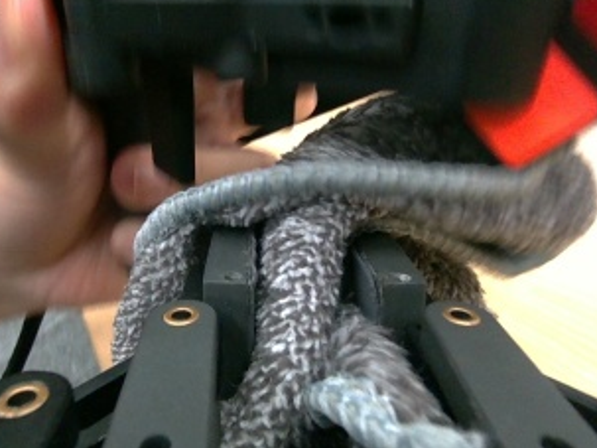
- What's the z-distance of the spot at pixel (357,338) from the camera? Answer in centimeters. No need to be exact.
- about 8 cm
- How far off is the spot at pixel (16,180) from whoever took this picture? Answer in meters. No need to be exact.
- about 0.11 m
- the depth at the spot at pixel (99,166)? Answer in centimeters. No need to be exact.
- about 12 cm
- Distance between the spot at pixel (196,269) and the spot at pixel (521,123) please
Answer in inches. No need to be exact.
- about 3 in
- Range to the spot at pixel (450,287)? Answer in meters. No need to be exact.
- about 0.11 m
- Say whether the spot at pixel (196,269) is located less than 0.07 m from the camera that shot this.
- no
